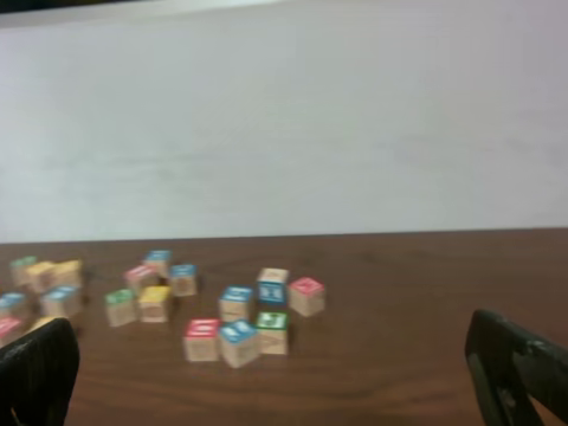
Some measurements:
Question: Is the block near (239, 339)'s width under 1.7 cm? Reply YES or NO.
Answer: NO

